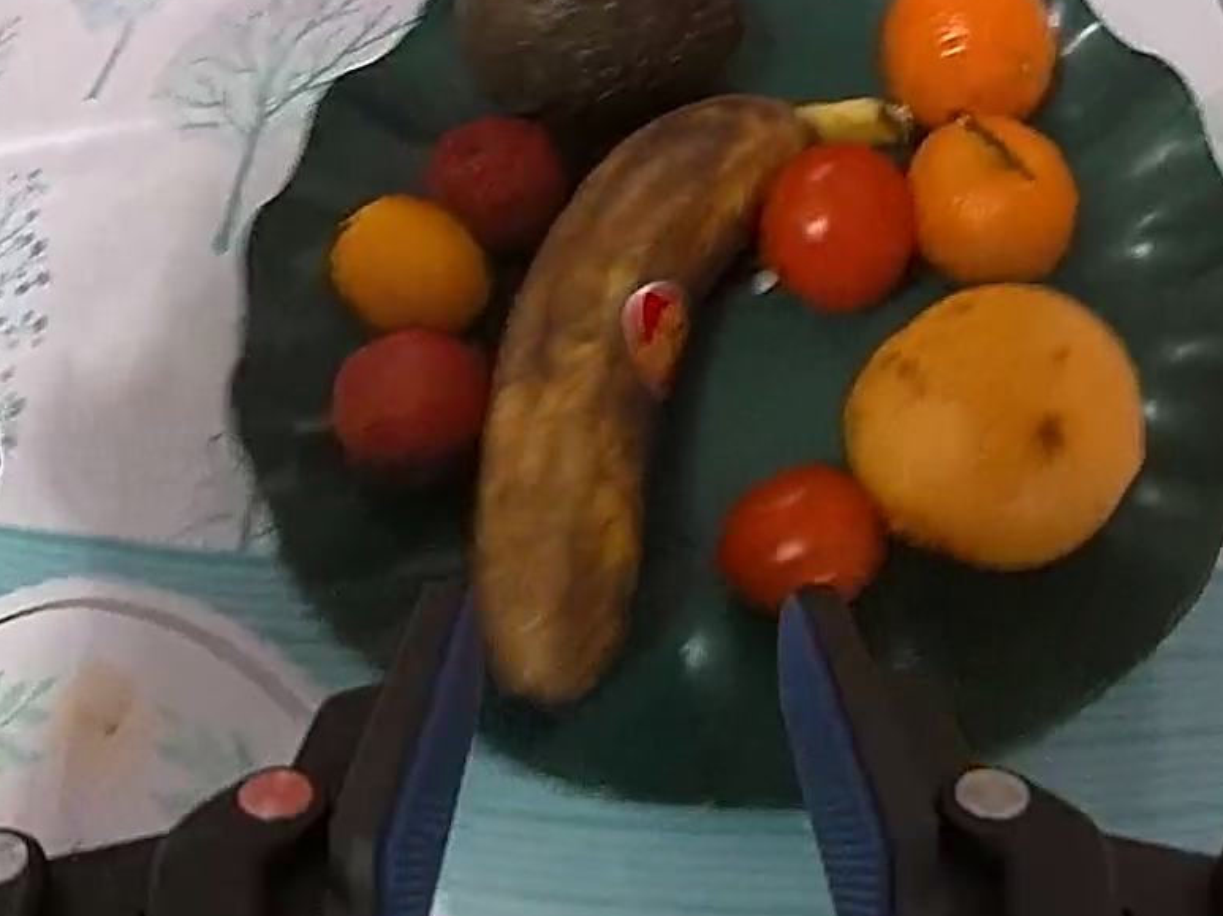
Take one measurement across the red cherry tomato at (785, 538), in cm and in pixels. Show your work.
True span ≈ 3.2 cm
Opposite edges: (716, 551), (882, 522)
Span in pixels = sqrt((882 - 716)^2 + (551 - 522)^2) = 169 px
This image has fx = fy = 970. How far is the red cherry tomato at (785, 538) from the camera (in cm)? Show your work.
Depth = focal length * true span / span in pixels = 970 * 3.2 / 169 = 18.4 cm
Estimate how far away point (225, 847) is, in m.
0.067
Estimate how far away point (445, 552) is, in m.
0.196
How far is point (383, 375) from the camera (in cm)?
19.4
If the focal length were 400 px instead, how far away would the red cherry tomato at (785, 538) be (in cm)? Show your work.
Depth = focal length * true span / span in pixels = 400 * 3.2 / 169 = 7.6 cm
